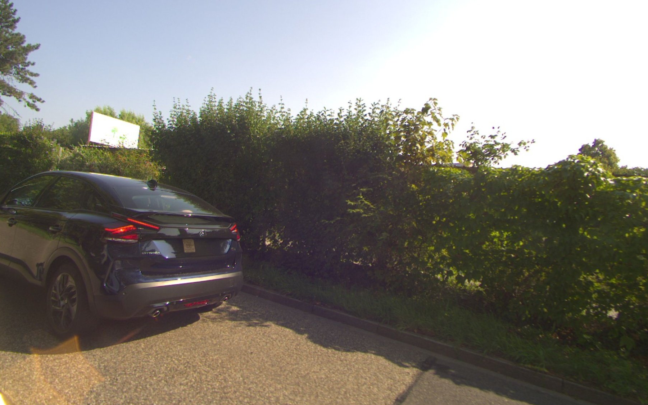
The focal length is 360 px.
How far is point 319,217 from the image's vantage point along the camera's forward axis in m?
6.19

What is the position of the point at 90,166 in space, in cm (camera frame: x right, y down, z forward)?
(-668, -99, 1027)

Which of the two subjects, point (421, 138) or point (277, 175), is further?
point (277, 175)

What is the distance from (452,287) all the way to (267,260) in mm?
3719

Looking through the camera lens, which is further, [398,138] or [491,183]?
[398,138]

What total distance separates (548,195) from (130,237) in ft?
15.6

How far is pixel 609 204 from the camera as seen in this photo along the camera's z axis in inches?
172

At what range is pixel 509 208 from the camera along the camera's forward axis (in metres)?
4.84

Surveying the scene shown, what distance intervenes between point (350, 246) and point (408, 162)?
1773 mm

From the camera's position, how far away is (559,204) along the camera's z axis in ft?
15.9

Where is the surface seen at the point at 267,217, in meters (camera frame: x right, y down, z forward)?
(-1.13, 0.30, 7.14)

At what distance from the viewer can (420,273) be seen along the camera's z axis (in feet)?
18.9

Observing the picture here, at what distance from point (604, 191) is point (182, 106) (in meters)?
8.29

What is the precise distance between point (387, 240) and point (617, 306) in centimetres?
293

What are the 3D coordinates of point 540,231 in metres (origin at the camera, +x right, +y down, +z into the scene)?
(2.83, 0.37, 4.60)

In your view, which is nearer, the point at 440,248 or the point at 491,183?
the point at 491,183

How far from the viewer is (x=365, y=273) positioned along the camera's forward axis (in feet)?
20.4

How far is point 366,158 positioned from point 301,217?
158 centimetres

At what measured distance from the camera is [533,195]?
4.69 meters

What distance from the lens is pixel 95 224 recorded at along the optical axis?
326 centimetres

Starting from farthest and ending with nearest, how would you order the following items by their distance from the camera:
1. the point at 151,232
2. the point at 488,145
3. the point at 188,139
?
the point at 188,139 → the point at 488,145 → the point at 151,232

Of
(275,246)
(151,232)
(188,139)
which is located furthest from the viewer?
(188,139)

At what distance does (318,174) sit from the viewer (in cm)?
658
